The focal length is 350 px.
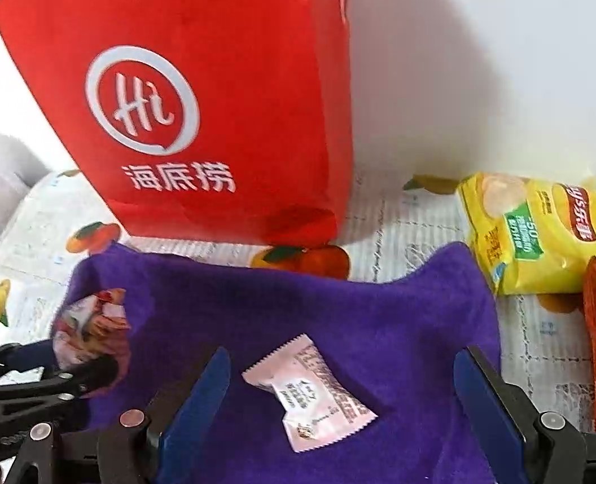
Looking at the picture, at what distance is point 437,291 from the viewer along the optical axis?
215mm

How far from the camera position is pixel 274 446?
19.4 cm

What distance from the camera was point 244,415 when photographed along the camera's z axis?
0.687 ft

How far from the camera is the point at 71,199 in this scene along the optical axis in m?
0.396

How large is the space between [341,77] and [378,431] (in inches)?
9.23

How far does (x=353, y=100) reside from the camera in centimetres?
29.1

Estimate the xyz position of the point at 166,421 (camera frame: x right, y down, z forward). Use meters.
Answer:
(-0.033, 0.043, 0.072)

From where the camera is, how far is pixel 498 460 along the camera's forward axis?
0.214 ft

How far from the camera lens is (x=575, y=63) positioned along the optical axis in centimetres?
19.0

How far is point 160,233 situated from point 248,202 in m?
0.125

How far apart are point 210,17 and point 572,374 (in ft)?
1.073

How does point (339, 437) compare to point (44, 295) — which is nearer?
point (339, 437)

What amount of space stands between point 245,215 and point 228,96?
4.16 inches

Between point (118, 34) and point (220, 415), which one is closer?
point (118, 34)

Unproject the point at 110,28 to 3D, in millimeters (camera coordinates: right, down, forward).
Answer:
(-105, -115, 142)

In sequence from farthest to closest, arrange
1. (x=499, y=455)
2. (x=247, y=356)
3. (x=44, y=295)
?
(x=44, y=295), (x=247, y=356), (x=499, y=455)

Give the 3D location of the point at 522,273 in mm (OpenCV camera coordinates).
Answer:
(159, 22, 209)

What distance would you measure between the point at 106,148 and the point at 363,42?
0.215 m

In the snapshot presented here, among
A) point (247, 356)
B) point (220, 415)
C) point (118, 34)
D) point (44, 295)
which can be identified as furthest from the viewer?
point (44, 295)

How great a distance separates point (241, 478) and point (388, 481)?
93mm

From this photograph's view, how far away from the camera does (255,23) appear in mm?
138

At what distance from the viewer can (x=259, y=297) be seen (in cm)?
24.3

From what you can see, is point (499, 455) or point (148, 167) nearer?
point (499, 455)
